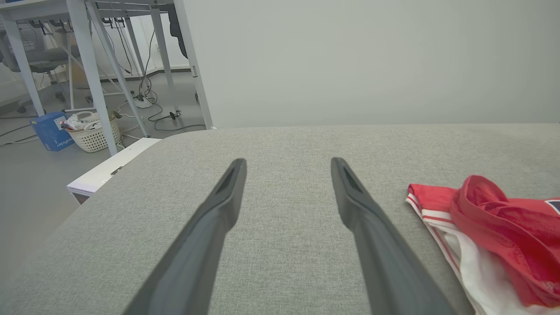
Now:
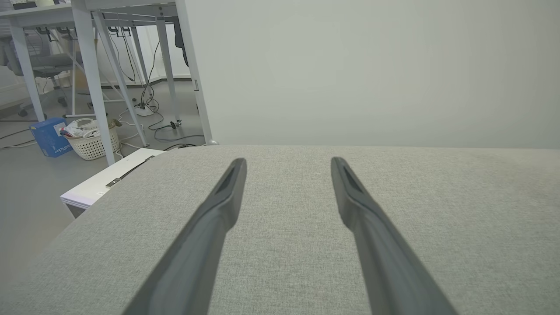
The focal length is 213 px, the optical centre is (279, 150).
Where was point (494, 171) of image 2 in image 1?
[489, 142]
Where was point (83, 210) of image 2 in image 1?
[87, 198]
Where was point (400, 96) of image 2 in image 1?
[398, 75]
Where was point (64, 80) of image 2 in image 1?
[60, 75]
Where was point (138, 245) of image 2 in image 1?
[148, 218]
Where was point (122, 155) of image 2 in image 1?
[124, 146]
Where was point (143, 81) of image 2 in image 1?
[140, 73]
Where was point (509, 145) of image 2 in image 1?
[506, 122]
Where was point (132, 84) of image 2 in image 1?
[129, 77]
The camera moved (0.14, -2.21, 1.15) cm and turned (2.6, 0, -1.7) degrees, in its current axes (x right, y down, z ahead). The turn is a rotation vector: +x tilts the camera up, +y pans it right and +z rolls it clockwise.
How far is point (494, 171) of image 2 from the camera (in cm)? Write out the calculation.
In image 1: (489, 142)
Lens distortion: too large to triangulate
Estimated depth ≈ 35.2 cm
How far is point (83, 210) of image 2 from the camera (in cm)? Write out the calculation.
In image 1: (87, 198)
Lens distortion: too large to triangulate
Estimated depth ≈ 64.9 cm
